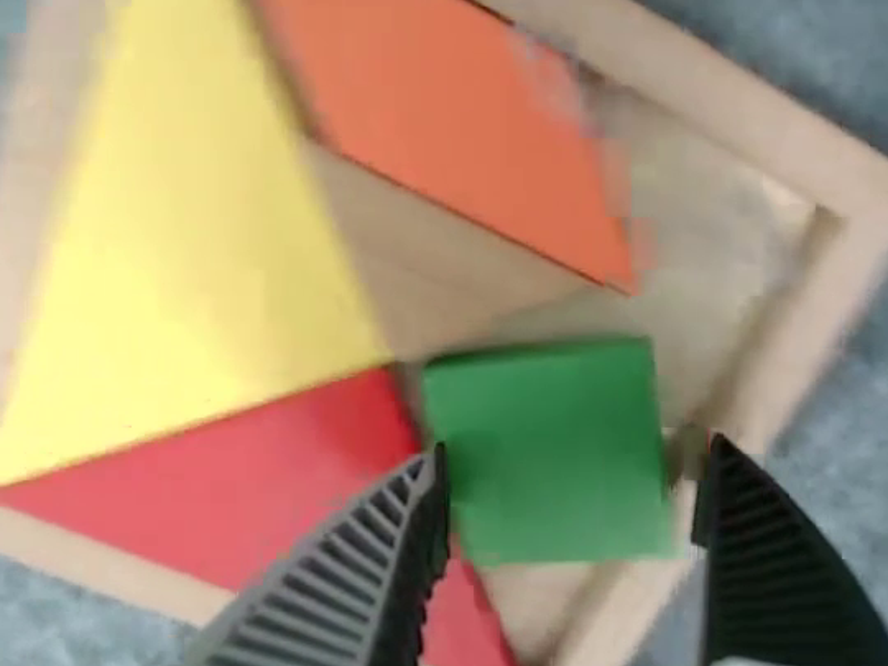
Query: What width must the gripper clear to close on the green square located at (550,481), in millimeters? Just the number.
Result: 35
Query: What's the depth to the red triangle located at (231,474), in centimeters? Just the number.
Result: 12.2
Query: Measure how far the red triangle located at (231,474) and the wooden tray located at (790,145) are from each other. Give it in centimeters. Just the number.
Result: 10.0
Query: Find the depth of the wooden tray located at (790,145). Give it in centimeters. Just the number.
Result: 10.6
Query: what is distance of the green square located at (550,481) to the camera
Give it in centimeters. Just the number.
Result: 12.0
